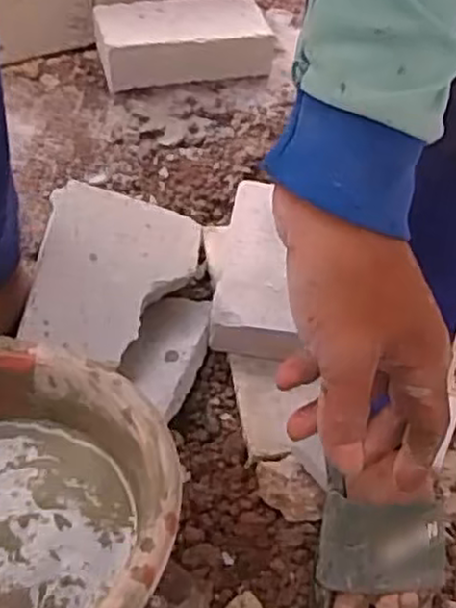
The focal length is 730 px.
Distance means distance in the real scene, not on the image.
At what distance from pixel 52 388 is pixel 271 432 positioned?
8.86 inches

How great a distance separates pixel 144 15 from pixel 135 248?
326 millimetres

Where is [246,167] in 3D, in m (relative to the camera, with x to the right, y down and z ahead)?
(0.025, -0.164, 0.892)

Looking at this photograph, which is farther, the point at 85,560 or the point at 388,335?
the point at 85,560

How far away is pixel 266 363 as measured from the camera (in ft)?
2.37

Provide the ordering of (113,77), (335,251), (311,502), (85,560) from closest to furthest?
(335,251)
(85,560)
(311,502)
(113,77)

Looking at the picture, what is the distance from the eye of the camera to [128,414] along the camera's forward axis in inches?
20.64

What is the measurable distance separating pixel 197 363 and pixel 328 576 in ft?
0.82

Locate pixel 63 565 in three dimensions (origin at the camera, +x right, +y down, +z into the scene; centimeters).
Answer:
(-11.1, 18.1, 51.7)

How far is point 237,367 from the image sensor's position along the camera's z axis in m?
0.73

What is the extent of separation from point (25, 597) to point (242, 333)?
30.9cm

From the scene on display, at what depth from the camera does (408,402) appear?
12.82 inches

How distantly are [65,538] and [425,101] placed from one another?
39.8cm

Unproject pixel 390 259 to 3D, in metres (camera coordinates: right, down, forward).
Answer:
(0.066, -0.018, 0.288)

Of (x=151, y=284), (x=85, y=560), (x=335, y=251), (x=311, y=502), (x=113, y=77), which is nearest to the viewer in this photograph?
(x=335, y=251)

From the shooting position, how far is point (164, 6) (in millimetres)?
893

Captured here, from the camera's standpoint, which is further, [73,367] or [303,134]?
[73,367]

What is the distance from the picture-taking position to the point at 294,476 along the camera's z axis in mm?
653

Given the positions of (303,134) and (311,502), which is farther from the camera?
(311,502)

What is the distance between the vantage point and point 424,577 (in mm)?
566

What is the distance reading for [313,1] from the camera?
0.29 metres

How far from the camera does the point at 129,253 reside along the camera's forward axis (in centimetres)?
72.5

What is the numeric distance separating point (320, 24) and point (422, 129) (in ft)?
0.19
